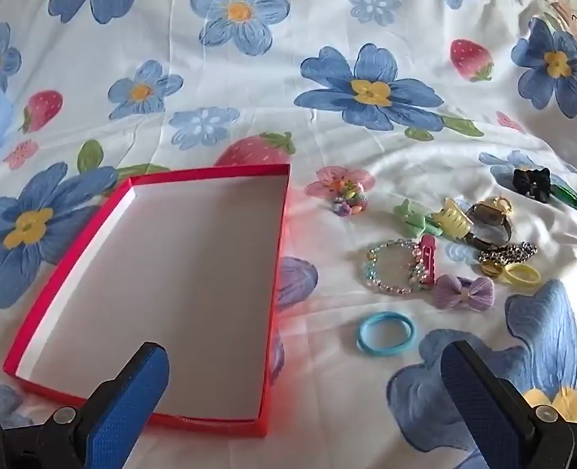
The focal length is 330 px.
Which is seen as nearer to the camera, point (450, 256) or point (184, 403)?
point (184, 403)

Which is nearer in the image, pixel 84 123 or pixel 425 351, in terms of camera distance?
pixel 425 351

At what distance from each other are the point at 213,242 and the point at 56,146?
1.338 ft

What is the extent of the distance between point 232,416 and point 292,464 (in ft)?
0.169

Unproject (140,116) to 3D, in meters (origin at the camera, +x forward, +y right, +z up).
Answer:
(0.500, -0.250, 0.200)

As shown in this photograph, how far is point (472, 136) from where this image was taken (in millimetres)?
503

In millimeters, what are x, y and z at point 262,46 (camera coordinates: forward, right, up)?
(549, -52, 348)

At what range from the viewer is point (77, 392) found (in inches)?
7.56

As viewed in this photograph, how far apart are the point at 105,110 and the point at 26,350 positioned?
472 millimetres

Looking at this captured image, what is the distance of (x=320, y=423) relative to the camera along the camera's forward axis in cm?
16.8

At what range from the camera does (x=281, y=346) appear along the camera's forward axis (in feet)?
0.722

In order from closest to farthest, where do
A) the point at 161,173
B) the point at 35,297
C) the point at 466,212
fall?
1. the point at 35,297
2. the point at 466,212
3. the point at 161,173

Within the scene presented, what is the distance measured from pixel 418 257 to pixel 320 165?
0.191 meters

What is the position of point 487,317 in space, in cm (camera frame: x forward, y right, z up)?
(21.8, 15.3, -6.2)

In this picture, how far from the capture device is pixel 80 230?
335 mm

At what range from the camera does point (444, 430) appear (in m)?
0.152

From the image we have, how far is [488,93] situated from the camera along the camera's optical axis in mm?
609

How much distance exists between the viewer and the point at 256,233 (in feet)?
1.059

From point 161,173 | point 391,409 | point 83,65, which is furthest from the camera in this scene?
point 83,65

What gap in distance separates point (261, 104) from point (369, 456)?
535 millimetres

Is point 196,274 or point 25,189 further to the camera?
point 25,189

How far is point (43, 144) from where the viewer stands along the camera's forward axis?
0.476 meters

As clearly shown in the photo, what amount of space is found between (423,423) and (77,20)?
0.769m
